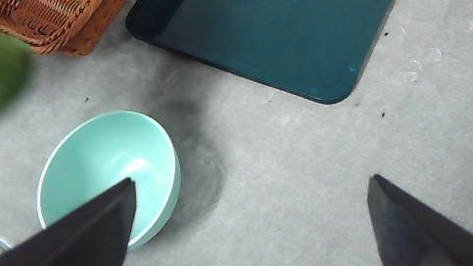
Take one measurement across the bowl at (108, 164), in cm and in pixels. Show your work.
Actual span ~ 11.8 cm
Edge pixels: (48, 159), (179, 191)
Apparent span = sqrt((179 - 48)**2 + (191 - 159)**2) = 135 px
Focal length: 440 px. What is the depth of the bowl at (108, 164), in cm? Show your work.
Distance from the camera = focal length * actual span / apparent span = 440 * 11.8 / 135 = 38.5 cm
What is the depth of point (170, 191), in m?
0.340
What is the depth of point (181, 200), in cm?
39.4
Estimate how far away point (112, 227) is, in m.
0.104
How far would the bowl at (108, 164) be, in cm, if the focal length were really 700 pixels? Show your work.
Distance from the camera = focal length * actual span / apparent span = 700 * 11.8 / 135 = 61.2 cm
